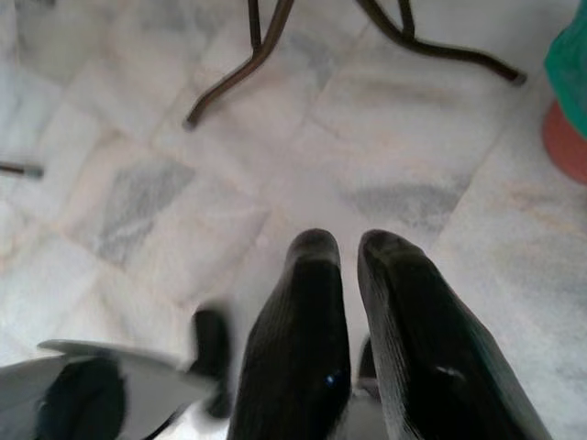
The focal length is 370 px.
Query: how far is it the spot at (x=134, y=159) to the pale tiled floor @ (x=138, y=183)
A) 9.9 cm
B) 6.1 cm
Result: B
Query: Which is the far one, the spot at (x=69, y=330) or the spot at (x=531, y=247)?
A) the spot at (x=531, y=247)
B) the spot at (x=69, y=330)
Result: B
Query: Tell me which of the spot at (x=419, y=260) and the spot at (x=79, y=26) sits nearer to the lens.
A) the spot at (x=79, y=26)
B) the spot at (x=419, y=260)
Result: B
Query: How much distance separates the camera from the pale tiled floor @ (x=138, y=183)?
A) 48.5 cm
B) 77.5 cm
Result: B
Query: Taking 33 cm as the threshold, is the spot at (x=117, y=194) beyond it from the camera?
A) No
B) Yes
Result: B
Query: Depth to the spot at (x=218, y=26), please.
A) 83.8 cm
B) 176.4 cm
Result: A
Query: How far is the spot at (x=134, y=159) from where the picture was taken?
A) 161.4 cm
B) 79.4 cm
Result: B
